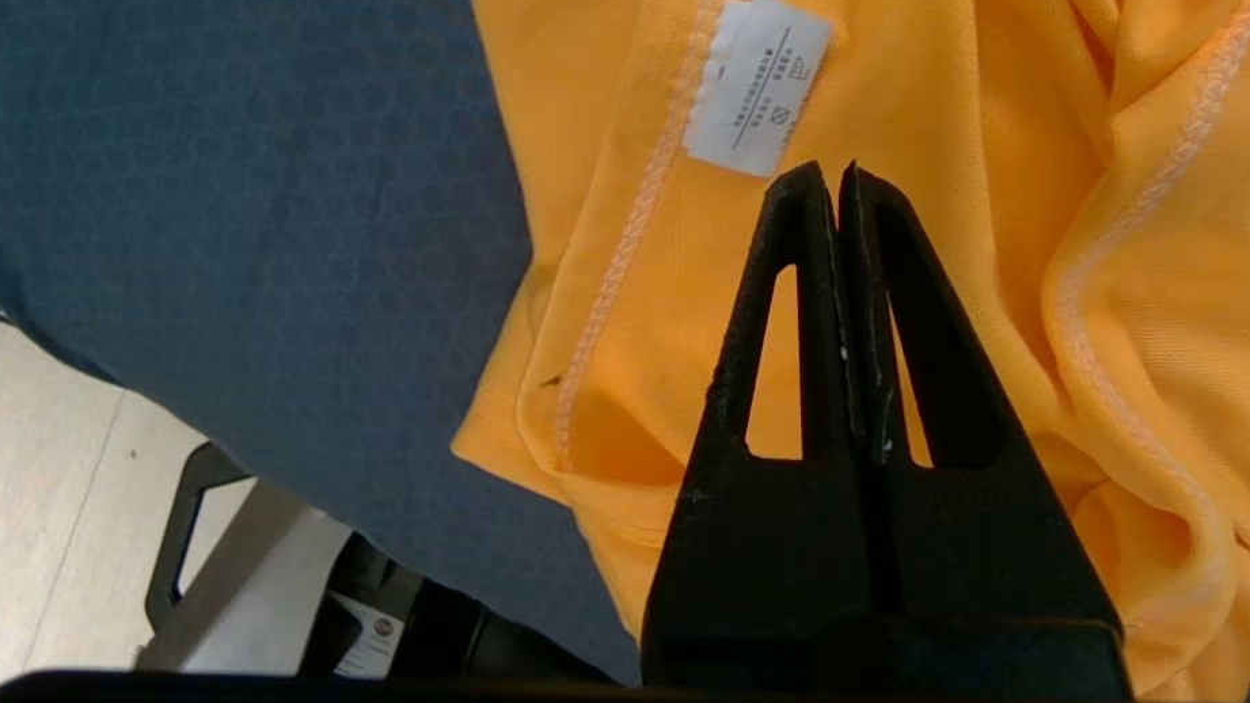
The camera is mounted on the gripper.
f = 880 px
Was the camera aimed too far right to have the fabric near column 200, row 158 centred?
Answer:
yes
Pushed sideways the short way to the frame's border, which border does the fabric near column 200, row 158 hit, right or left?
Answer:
left
